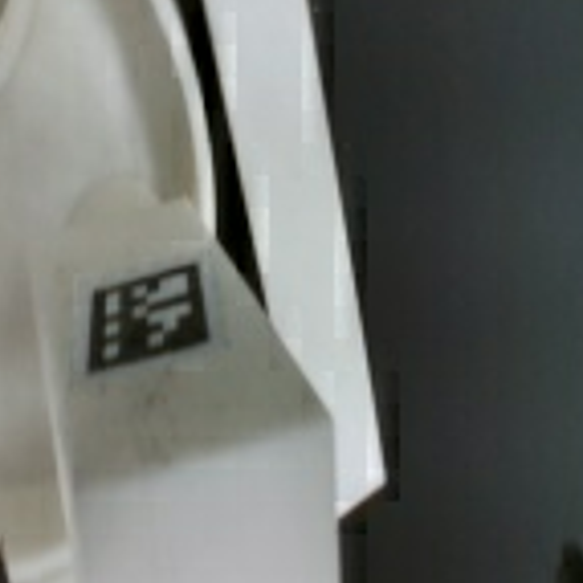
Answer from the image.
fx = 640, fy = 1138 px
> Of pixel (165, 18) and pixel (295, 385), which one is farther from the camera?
pixel (165, 18)
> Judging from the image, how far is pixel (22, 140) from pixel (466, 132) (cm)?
11.7
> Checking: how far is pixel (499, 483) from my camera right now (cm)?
21.1
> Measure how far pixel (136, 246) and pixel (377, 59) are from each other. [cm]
7.5
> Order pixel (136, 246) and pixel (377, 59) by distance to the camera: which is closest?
pixel (136, 246)
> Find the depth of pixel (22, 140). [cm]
15.0
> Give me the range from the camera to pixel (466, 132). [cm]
18.2
